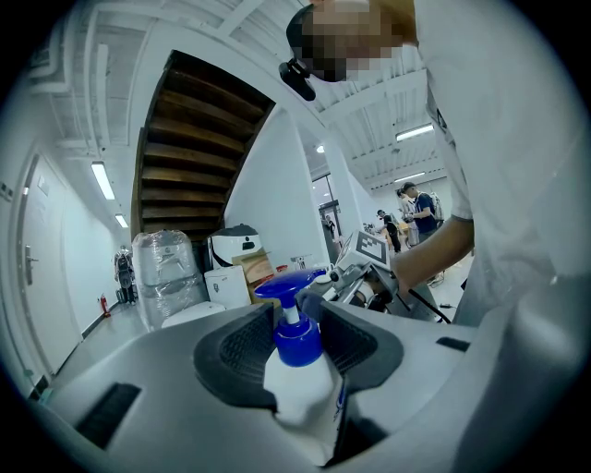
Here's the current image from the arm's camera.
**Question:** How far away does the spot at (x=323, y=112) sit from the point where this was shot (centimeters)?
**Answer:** About 160.7 cm

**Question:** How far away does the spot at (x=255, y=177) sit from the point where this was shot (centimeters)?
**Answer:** About 173.5 cm

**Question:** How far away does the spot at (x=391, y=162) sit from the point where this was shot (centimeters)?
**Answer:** About 319.9 cm

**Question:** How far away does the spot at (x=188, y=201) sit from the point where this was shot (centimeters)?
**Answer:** About 159.5 cm

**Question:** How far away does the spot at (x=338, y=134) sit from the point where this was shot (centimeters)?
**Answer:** About 209.8 cm

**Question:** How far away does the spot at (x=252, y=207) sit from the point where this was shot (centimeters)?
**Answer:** About 180.1 cm

